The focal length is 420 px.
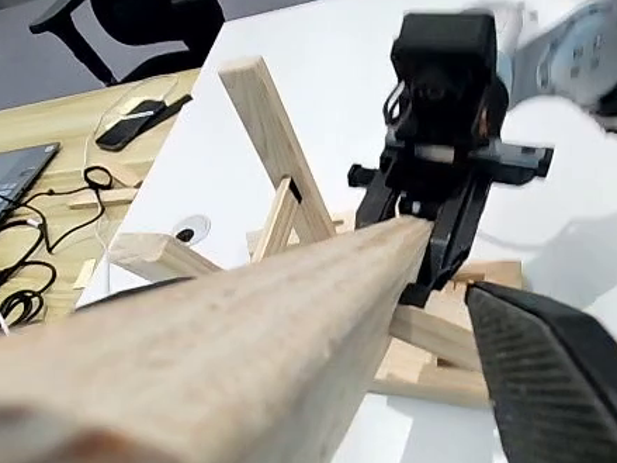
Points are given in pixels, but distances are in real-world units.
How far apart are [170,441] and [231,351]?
0.018 metres

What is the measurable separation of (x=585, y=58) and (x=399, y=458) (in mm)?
327

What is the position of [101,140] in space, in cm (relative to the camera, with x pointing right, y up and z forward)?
(-39.5, 17.1, 87.5)

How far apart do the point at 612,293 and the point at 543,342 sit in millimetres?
407

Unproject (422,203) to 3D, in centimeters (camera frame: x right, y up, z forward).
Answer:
(7.0, 1.7, 26.0)

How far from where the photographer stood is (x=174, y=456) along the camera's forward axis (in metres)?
0.043

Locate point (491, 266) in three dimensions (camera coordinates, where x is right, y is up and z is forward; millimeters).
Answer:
(190, -36, 429)

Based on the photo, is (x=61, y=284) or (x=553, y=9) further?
(x=61, y=284)

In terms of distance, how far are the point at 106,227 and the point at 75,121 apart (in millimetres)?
419

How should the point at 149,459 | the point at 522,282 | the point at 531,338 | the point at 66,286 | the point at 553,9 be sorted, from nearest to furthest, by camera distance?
the point at 149,459
the point at 531,338
the point at 553,9
the point at 522,282
the point at 66,286

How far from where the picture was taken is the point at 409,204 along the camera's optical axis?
0.862ft

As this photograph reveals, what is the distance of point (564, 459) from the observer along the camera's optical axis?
5.6 cm

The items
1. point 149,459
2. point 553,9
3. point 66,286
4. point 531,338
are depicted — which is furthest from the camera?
point 66,286

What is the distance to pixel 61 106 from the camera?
3.485 feet

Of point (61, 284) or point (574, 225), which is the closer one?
point (574, 225)

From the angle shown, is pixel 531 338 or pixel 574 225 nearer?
pixel 531 338

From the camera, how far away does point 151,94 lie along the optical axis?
3.189 feet

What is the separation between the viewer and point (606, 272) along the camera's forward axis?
39.8 centimetres

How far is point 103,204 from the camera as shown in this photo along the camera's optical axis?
730 mm

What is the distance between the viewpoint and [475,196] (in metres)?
0.247

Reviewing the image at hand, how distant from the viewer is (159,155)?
2.552 ft

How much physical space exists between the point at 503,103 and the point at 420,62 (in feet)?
0.251

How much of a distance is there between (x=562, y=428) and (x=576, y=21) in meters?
0.293
